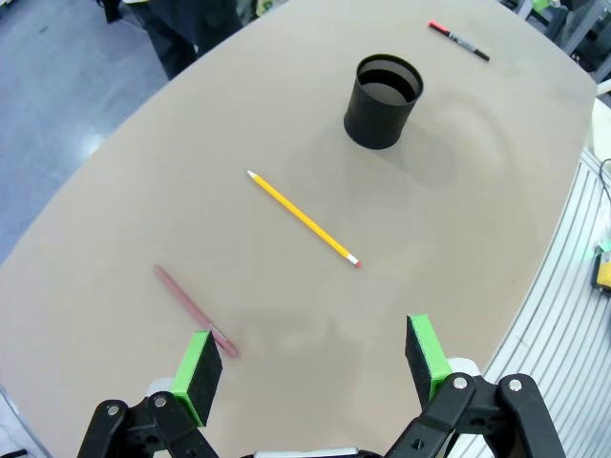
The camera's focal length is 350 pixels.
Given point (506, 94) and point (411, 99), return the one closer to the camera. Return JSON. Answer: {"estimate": "point (411, 99)"}
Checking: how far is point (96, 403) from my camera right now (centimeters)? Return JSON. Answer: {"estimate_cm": 34.3}
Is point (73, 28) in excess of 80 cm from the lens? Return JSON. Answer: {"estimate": true}
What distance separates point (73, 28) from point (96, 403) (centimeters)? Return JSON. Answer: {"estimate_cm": 265.8}
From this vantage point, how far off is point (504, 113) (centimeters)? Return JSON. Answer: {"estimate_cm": 49.2}
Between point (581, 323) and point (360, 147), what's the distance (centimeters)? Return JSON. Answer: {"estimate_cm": 57.2}
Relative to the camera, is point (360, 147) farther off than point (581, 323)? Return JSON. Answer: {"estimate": false}
